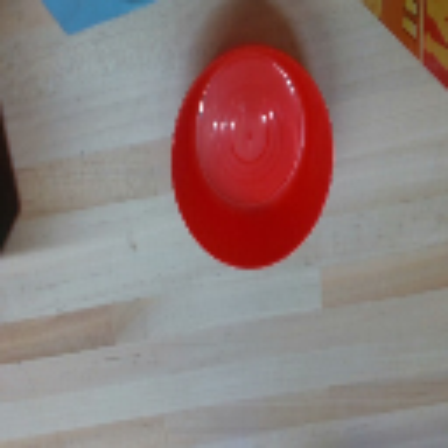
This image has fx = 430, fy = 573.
The small red bowl at 253,141 has a depth from the camera of 349 millimetres.
The breadth of the small red bowl at 253,141 is about 119 millimetres.
